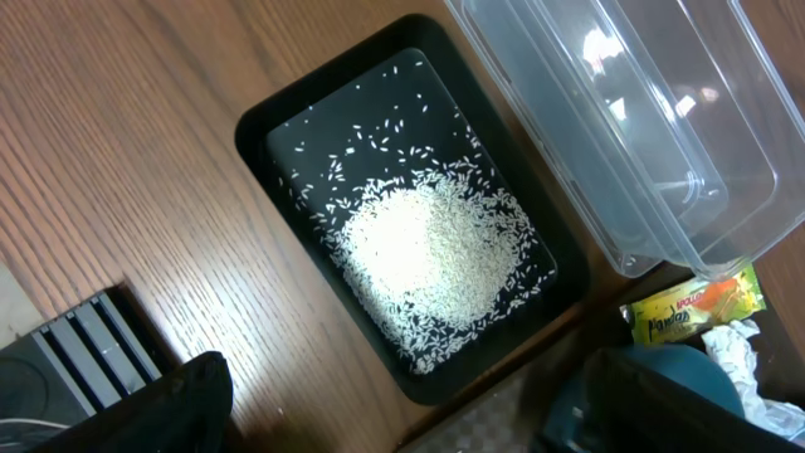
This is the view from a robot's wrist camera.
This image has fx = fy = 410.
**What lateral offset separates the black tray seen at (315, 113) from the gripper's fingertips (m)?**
left: 0.076

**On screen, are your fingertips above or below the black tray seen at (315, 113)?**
below

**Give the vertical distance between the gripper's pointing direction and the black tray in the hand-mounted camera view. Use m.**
up: 0.007

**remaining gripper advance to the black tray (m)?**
0.277

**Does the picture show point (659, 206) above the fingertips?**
yes

